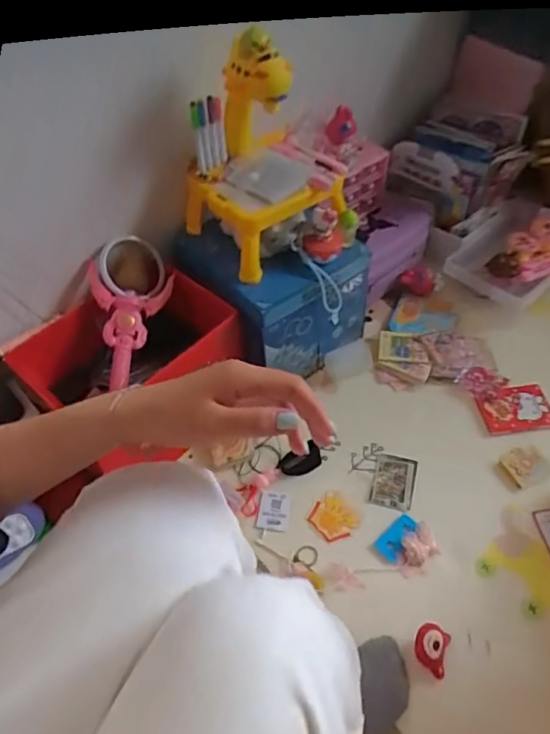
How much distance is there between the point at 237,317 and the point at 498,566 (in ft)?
1.716

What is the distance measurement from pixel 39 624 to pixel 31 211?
0.687 metres

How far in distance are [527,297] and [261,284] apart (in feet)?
1.713

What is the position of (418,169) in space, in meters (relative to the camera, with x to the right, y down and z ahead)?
(0.298, -0.409, 1.151)

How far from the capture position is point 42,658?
1.185ft

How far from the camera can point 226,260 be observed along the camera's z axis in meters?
0.898

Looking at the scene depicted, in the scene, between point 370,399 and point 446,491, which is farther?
point 370,399

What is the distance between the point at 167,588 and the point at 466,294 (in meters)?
0.903

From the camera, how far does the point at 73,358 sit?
0.861m

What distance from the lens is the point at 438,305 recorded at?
1.140 meters

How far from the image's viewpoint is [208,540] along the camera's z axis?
0.400 meters

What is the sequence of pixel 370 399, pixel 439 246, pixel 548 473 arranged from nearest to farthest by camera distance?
pixel 548 473, pixel 370 399, pixel 439 246

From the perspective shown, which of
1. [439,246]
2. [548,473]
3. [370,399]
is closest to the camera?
[548,473]

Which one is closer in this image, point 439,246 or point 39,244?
point 39,244

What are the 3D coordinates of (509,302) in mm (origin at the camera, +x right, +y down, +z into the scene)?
(450, -124, 1067)

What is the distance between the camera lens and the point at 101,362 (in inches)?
33.97

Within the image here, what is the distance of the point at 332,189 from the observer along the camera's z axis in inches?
34.48

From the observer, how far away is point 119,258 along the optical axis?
872 mm

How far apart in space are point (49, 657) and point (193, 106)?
0.724m

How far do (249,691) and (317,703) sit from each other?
3.8cm

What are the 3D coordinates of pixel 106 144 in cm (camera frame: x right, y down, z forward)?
(-25.5, -33.7, 84.3)

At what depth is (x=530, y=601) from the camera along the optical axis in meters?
0.738

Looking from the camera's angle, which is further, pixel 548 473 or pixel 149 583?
pixel 548 473
